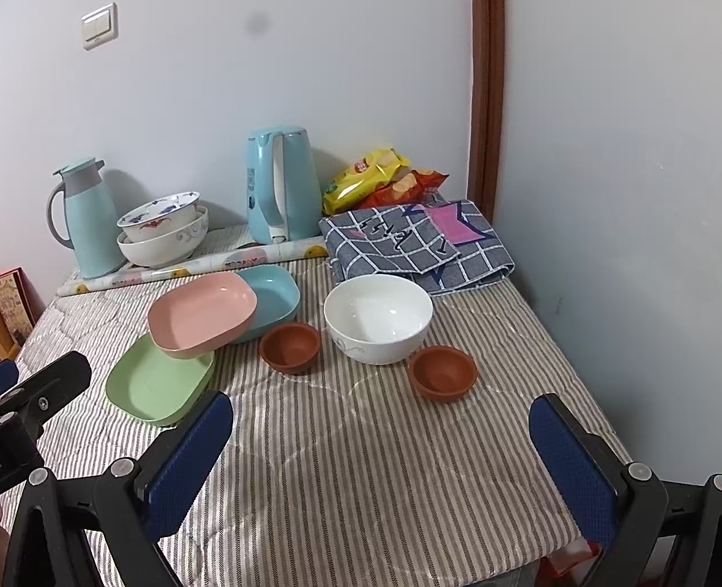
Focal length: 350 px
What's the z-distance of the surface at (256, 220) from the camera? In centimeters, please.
59.9 cm
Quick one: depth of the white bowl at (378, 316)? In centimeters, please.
43.2 cm
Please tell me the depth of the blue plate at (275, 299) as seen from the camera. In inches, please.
19.6 in
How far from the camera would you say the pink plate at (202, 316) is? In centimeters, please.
43.0 cm
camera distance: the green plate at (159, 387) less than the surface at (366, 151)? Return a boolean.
True
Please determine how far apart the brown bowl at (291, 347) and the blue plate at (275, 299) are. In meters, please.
0.108 m
